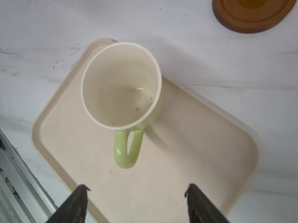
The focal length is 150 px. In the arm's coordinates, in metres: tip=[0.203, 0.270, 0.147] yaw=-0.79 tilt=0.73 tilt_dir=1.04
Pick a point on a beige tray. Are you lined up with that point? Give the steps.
Beige tray: pixel (193, 147)
Where the gripper would land if it went straight down: (157, 168)
Error right in the picture: about 0.054 m
Error up in the picture: about 0.029 m
Picture right, in the arm's axes = (cos(yaw), sin(yaw)) = (cos(-0.79), sin(-0.79)) = (0.704, -0.710)
Picture up, in the arm's axes = (-sin(yaw), cos(yaw)) = (0.710, 0.704)
Move = error right * picture right + error up * picture up = 0.054 * (0.704, -0.710) + 0.029 * (0.710, 0.704) = (0.059, -0.018) m
New position = tip + move = (0.203, 0.270) + (0.059, -0.018) = (0.262, 0.252) m
Distance to move = sqrt(0.059^2 + (-0.018)^2) = 0.062 m
Lined up (within 0.02 m)? 0.062 >= 0.02, so no
